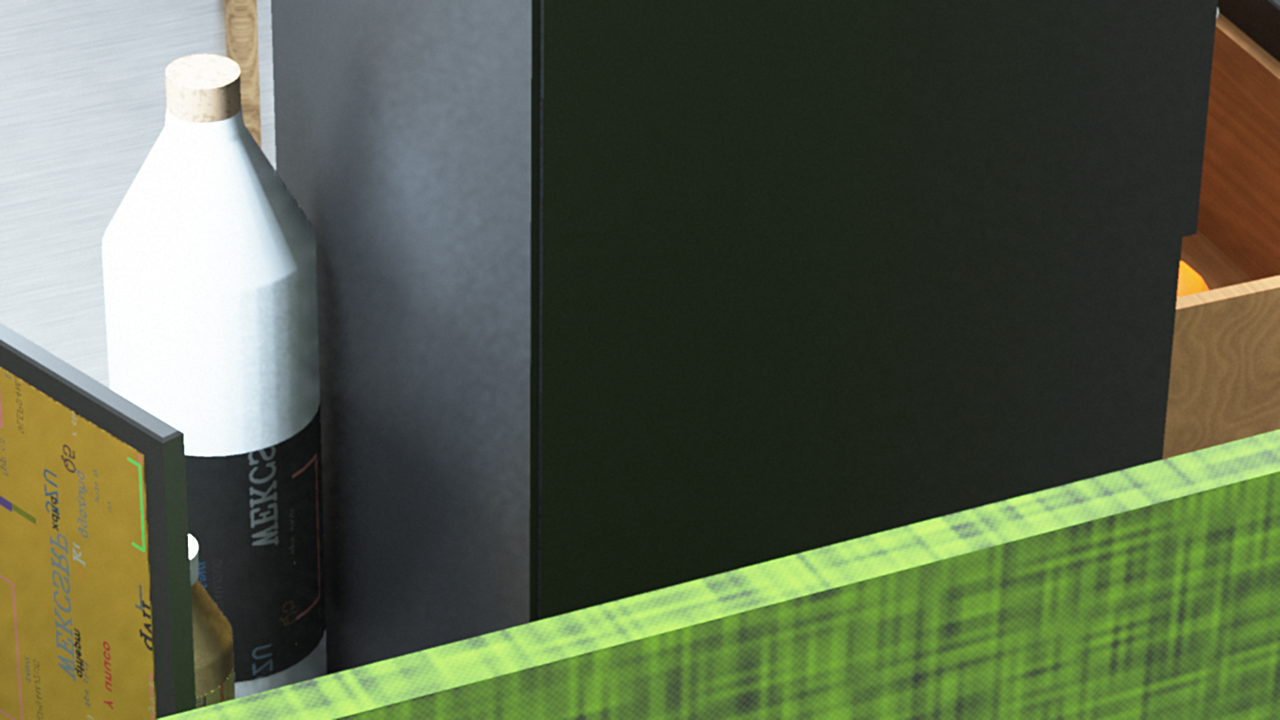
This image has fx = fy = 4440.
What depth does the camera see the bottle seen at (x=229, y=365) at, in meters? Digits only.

1.82

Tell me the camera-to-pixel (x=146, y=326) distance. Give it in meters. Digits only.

1.82

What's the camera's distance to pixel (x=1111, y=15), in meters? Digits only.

1.67

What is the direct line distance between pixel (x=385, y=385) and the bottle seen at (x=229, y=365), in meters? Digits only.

0.07

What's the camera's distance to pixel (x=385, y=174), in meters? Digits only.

1.76

